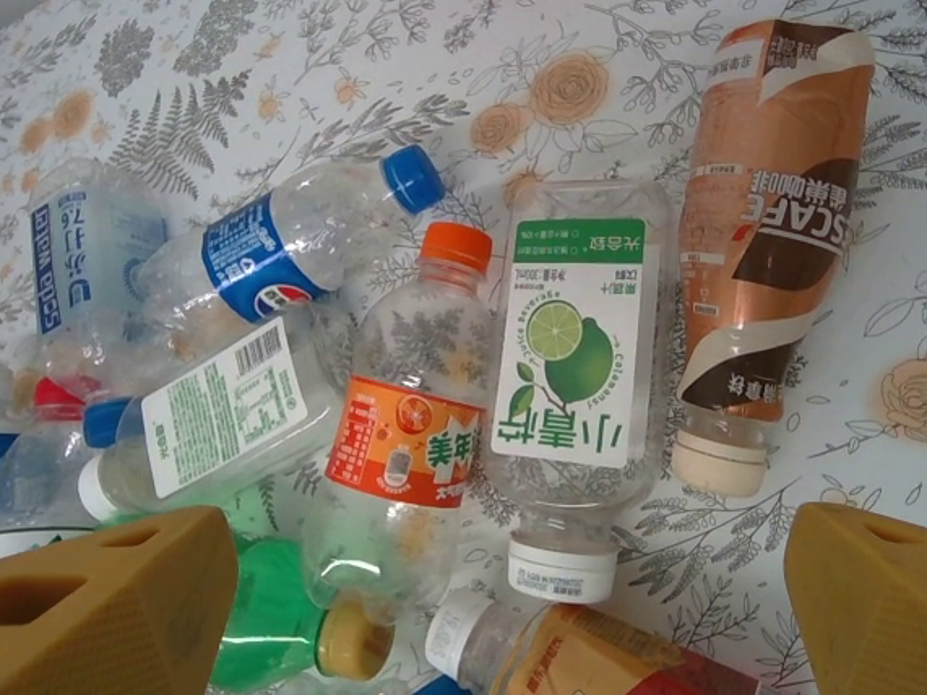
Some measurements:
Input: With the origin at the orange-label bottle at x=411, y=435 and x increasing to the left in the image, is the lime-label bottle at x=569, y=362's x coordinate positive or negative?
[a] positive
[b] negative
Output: b
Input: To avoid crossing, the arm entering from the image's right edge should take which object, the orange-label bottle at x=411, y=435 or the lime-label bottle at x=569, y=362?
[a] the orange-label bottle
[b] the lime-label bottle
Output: b
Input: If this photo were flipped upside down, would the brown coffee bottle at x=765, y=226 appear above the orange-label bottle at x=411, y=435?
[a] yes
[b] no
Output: b
